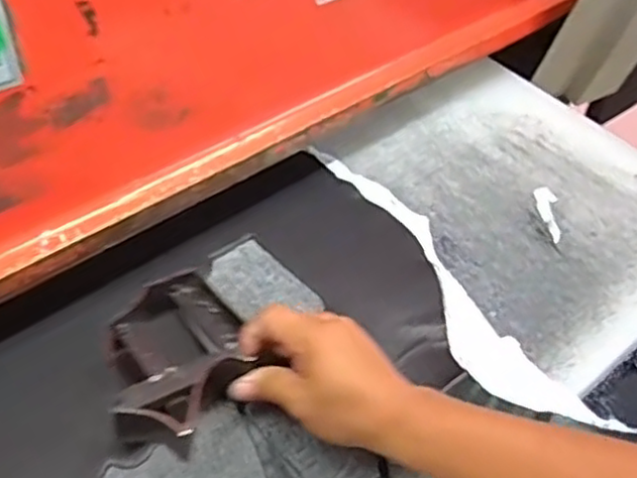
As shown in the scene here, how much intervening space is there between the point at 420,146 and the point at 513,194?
107 millimetres

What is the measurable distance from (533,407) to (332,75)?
1.100 ft

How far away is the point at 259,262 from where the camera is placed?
2.023 ft

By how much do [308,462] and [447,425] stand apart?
0.383ft

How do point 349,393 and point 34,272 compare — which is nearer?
point 349,393

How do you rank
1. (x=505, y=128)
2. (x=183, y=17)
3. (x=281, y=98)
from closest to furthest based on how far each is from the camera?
(x=183, y=17) < (x=281, y=98) < (x=505, y=128)

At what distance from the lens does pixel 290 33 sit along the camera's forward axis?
1.925ft

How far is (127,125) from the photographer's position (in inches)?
20.78

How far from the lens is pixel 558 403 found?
53.9 centimetres

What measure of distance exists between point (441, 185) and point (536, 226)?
3.87 inches

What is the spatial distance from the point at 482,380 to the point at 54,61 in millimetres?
376

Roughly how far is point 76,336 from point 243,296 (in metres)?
0.190

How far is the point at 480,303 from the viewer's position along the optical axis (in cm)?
59.7

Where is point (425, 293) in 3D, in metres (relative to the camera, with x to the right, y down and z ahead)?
(0.091, 0.047, 0.605)

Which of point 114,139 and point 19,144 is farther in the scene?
point 114,139

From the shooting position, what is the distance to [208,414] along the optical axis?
508mm

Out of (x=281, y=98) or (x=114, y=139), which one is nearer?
(x=114, y=139)

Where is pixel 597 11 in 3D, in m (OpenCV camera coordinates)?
(0.314, -0.257, 0.792)

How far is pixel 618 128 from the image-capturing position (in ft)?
6.528

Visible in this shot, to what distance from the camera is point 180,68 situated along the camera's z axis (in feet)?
1.715

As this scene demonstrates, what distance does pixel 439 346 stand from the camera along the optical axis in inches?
22.36

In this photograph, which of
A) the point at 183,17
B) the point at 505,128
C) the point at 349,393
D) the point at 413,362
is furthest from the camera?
the point at 505,128

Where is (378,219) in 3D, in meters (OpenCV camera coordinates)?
(0.056, -0.019, 0.666)
